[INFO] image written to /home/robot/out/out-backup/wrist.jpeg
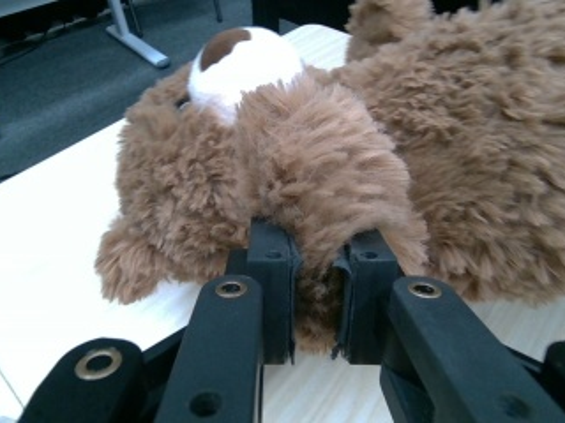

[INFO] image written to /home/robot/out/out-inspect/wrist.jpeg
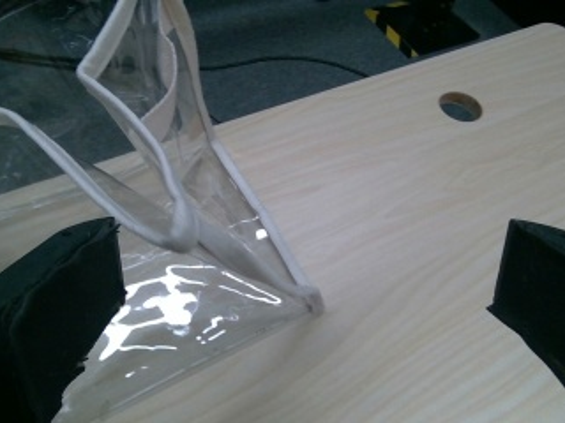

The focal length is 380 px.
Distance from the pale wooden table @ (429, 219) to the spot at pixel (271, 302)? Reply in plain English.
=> Roughly 16.9 centimeters.
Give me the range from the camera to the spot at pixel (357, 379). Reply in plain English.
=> Its depth is about 28.2 centimeters.
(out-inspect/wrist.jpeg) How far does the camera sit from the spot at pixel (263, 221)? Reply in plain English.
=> It's about 34.7 centimeters away.
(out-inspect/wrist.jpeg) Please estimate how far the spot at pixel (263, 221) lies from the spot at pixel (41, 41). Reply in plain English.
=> Close to 158.9 centimeters.
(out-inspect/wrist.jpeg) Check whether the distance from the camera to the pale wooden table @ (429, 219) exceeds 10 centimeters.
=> yes
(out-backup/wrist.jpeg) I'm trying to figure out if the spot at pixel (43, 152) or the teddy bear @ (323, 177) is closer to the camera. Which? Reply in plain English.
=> Going with the teddy bear @ (323, 177).
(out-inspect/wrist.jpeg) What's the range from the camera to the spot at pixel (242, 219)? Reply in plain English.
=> Roughly 35.0 centimeters.
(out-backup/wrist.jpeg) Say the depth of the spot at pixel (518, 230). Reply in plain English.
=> Roughly 11.7 centimeters from the viewpoint.
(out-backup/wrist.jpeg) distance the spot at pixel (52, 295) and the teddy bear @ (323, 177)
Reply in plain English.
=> That's roughly 25.5 centimeters.
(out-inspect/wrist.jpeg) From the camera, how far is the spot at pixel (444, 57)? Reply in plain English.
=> I'd say 49.5 centimeters.
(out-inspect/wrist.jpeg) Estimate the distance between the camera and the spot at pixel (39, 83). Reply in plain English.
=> The spot at pixel (39, 83) sits about 132.9 centimeters away.
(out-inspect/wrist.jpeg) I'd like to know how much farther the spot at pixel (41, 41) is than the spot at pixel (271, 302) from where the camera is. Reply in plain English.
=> 114.5 centimeters.
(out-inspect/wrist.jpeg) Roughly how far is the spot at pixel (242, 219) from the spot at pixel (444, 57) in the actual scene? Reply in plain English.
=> Straight line: 35.0 centimeters.
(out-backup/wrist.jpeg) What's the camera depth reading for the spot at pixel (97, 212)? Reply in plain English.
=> 31.9 centimeters.
